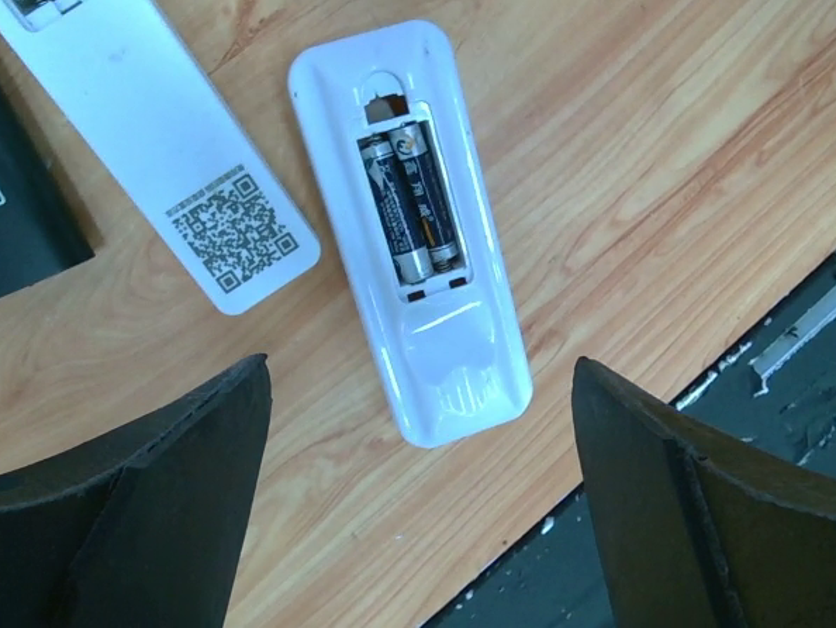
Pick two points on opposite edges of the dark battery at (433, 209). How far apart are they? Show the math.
Physical size ≈ 4.3 cm
Endpoints: (404, 126), (451, 261)
Apparent size = sqrt((451 - 404)^2 + (261 - 126)^2) = 143 px
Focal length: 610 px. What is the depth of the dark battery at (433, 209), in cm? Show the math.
Depth = focal length * physical size / apparent size = 610 * 4.3 / 143 = 18.3 cm
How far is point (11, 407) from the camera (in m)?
0.190
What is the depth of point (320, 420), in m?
0.213
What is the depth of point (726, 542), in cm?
7.5
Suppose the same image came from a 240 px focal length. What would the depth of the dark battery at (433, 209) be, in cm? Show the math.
Depth = focal length * physical size / apparent size = 240 * 4.3 / 143 = 7.2 cm
